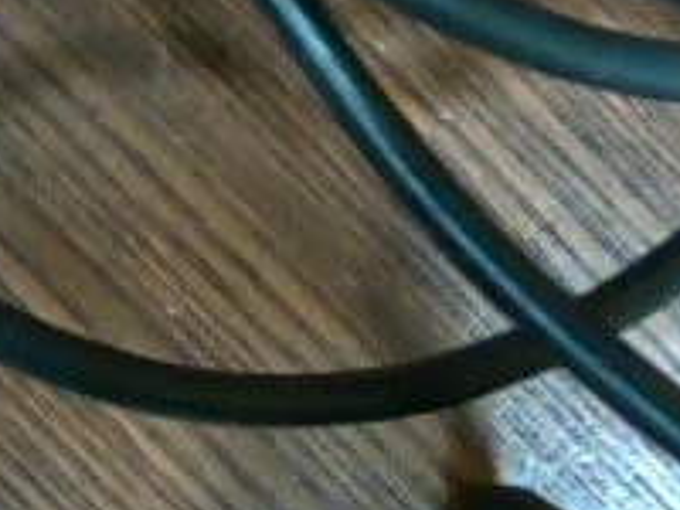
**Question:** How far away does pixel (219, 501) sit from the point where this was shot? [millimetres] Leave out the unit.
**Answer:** 104

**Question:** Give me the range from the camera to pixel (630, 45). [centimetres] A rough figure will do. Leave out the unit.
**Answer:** 8

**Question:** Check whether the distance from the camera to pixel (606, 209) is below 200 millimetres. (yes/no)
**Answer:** Yes.

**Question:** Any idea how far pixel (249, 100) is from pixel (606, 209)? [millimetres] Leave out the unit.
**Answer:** 32

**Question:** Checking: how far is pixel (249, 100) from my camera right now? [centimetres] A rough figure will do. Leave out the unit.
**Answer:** 10

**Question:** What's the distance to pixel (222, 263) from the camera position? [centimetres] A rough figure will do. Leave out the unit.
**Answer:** 10

